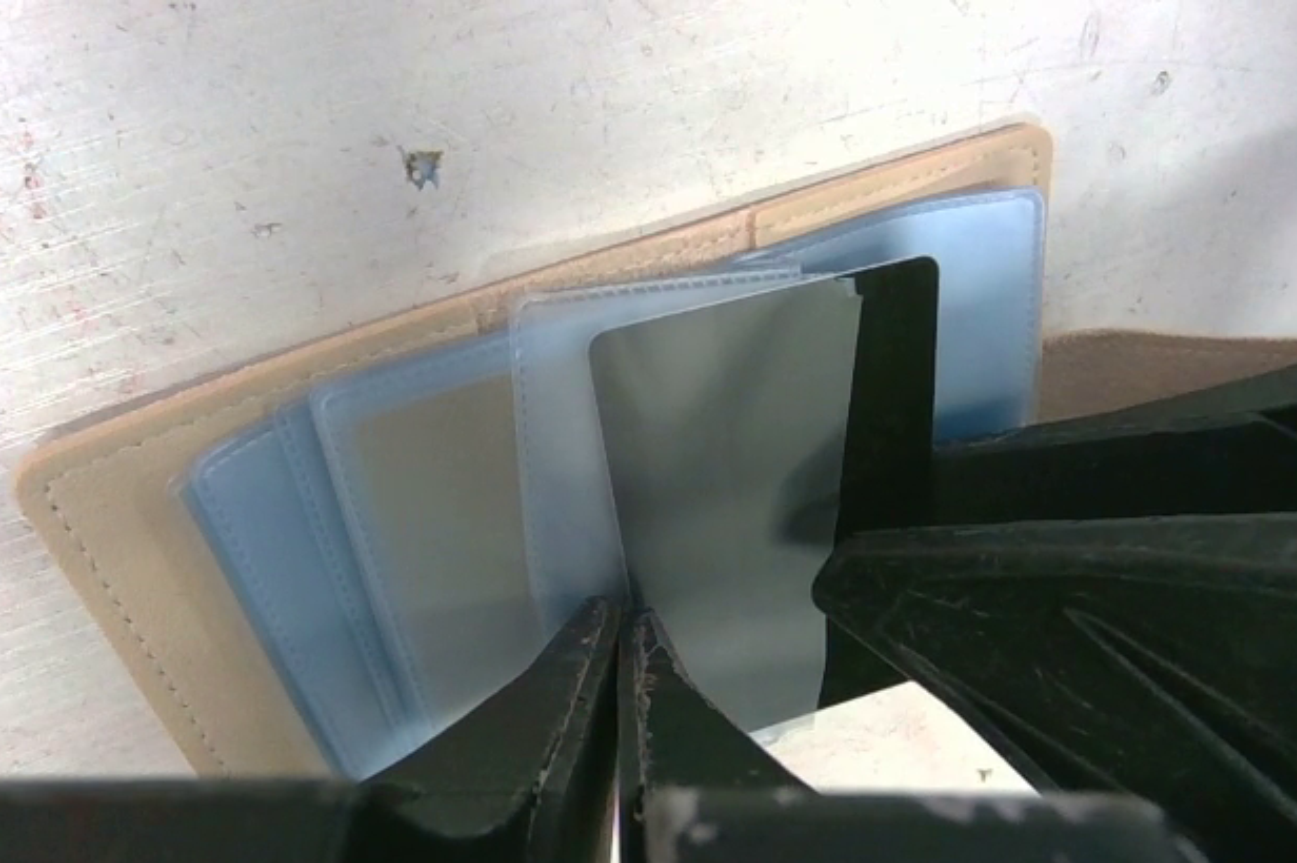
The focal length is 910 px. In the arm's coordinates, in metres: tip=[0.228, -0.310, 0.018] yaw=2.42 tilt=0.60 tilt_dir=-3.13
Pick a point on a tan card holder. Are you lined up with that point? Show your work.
Tan card holder: at (121, 548)
Going straight down, the gripper lands at: (596, 592)
Offset right in the picture ≈ -0.067 m
Offset up in the picture ≈ 0.026 m
Picture right, in the arm's axes = (cos(yaw), sin(yaw)) = (cos(2.42), sin(2.42)) = (-0.751, 0.661)
Picture up, in the arm's axes = (-sin(yaw), cos(yaw)) = (-0.661, -0.751)
Move = offset right × picture right + offset up × picture up = -0.067 × (-0.751, 0.661) + 0.026 × (-0.661, -0.751) = (0.033, -0.064) m
New position = tip + move = (0.228, -0.310) + (0.033, -0.064) = (0.261, -0.374) m
Length of the move = √(0.033² + (-0.064)²) = 0.072 m
Lined up (within 0.02 m)? 0.072 ≥ 0.02, so no
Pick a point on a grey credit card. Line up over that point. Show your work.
Grey credit card: at (731, 485)
Going straight down, the gripper lands at: (596, 592)
Offset right in the picture ≈ 0.020 m
Offset up in the picture ≈ 0.021 m
Picture right, in the arm's axes = (cos(yaw), sin(yaw)) = (cos(2.42), sin(2.42)) = (-0.751, 0.661)
Picture up, in the arm's axes = (-sin(yaw), cos(yaw)) = (-0.661, -0.751)
Move = offset right × picture right + offset up × picture up = 0.020 × (-0.751, 0.661) + 0.021 × (-0.661, -0.751) = (-0.029, -0.003) m
New position = tip + move = (0.228, -0.310) + (-0.029, -0.003) = (0.199, -0.313) m
Length of the move = √((-0.029)² + (-0.003)²) = 0.029 m
Already lined up (within 0.02 m)? 0.029 ≥ 0.02, so no
